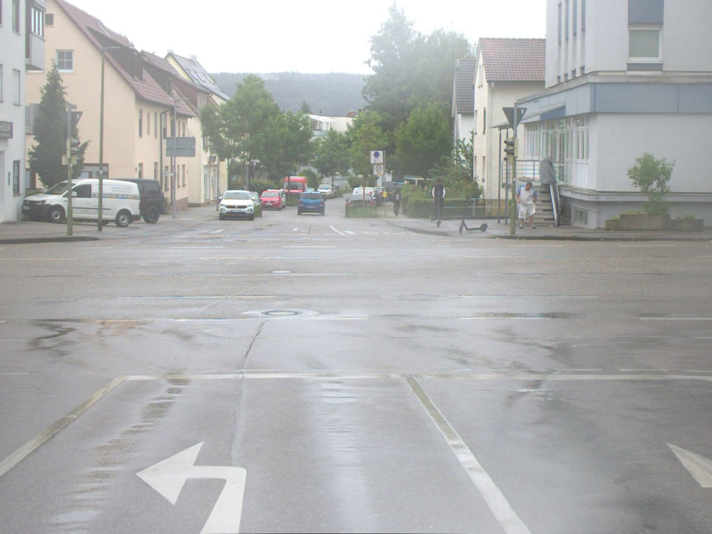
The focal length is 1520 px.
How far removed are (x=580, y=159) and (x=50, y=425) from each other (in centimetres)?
4814

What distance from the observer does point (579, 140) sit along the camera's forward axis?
192 feet

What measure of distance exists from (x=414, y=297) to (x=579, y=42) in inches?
1243

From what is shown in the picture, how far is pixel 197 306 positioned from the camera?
26.4 meters

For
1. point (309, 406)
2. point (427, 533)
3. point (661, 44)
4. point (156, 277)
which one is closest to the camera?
point (427, 533)

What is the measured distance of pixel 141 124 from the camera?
78.2 metres

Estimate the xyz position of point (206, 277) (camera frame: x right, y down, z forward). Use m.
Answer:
(-3.09, 0.21, 31.36)

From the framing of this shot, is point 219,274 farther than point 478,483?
Yes

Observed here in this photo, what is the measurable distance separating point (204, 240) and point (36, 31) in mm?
21659

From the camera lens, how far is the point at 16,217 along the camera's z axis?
55.2 m

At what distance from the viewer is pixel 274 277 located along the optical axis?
31.3 metres

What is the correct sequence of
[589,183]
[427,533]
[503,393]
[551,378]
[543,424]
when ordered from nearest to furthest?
[427,533]
[543,424]
[503,393]
[551,378]
[589,183]

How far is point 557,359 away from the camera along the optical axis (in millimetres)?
17425

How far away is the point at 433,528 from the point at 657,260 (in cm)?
2851

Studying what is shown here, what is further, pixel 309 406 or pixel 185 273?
pixel 185 273

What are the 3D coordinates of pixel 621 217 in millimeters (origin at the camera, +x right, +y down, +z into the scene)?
(8171, -1524, 47129)

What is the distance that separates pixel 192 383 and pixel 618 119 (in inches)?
1431

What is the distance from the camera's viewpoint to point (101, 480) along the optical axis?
30.0 feet

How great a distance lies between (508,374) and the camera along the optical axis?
52.0ft

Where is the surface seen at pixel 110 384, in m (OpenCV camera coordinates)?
(-2.44, 1.16, 15.10)

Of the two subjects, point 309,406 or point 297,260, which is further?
point 297,260

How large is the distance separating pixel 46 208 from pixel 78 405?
46729mm

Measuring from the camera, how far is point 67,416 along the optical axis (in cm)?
1237
